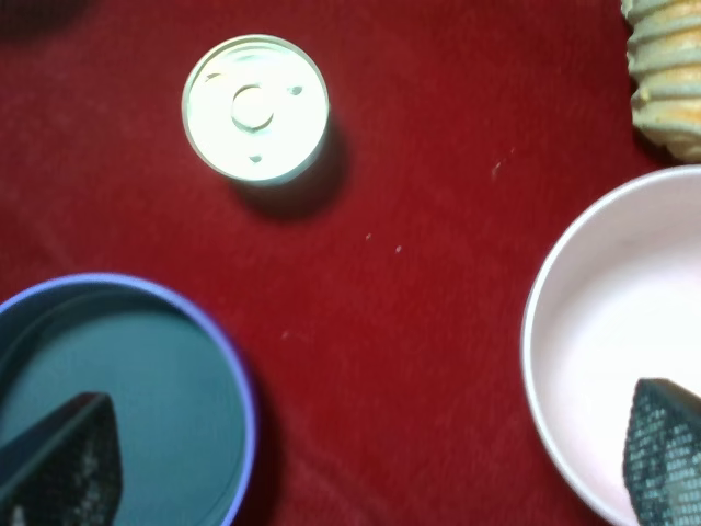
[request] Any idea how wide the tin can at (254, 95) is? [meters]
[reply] 0.07 meters
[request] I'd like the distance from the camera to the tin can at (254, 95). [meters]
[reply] 0.32 meters
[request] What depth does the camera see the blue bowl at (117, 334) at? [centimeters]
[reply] 34 centimeters
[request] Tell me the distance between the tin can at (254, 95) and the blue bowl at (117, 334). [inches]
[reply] 5 inches
